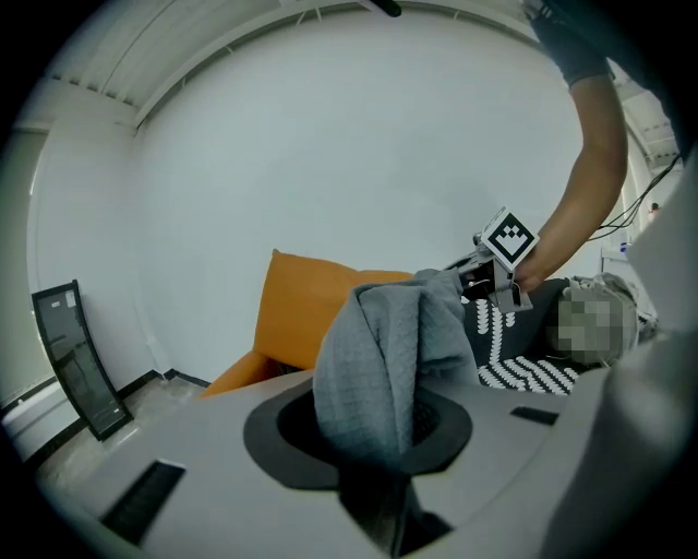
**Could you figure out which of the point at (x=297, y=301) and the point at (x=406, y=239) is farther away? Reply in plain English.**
Of the point at (x=297, y=301) and the point at (x=406, y=239), the one farther from the camera is the point at (x=406, y=239).

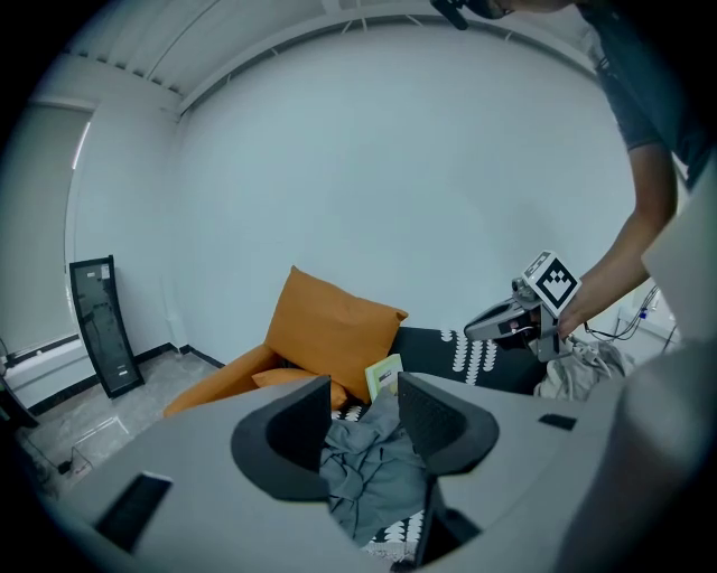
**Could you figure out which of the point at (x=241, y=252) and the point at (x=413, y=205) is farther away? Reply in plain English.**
Of the point at (x=241, y=252) and the point at (x=413, y=205), the one farther from the camera is the point at (x=241, y=252).

